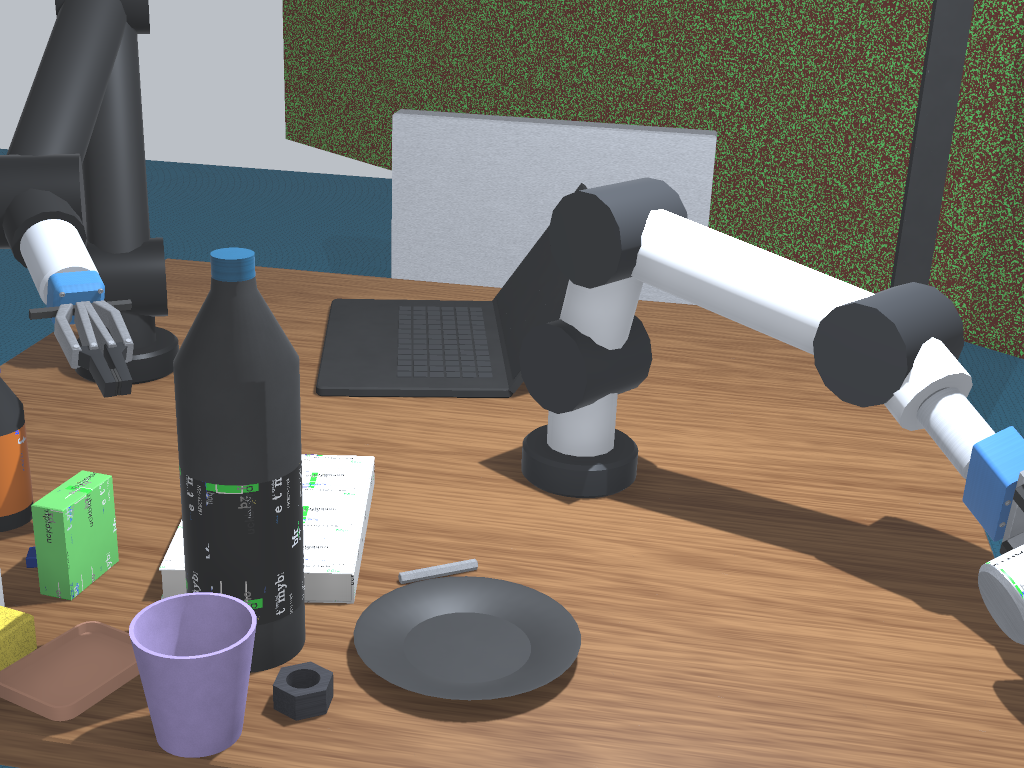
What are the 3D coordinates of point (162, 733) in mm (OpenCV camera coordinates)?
(-235, 235, 876)

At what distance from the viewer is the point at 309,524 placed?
113.7 cm

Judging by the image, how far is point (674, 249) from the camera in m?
1.150

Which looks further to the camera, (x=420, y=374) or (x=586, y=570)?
(x=420, y=374)

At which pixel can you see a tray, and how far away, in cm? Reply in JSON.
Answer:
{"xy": [71, 671], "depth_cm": 96.1}

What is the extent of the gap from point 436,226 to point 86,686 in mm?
2044

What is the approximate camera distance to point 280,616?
0.970 m

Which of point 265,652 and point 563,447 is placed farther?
point 563,447

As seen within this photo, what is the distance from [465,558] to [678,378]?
1.719 ft

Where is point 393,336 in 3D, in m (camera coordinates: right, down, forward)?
(-0.150, -0.060, 1.650)

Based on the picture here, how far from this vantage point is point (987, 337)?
380.5 centimetres

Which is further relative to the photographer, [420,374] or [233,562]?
[420,374]

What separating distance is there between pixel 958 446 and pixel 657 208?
1.114ft

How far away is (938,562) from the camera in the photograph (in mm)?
1176

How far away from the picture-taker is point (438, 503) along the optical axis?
1246 millimetres

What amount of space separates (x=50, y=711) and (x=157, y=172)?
489.8cm

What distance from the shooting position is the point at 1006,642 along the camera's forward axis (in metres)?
1.054

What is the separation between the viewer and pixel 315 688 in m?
0.924
